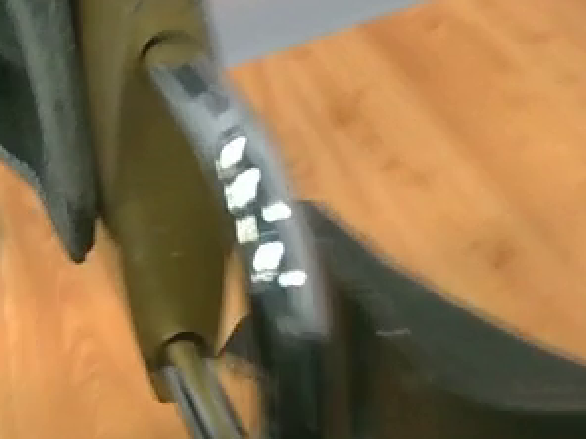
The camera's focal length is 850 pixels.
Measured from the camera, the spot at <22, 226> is 68.1 centimetres away.
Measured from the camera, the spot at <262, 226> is 8.8 centimetres away.
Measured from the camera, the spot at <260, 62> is 78.7 centimetres away.
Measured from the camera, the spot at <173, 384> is 13.2 centimetres away.
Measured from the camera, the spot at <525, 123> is 70.9 centimetres away.
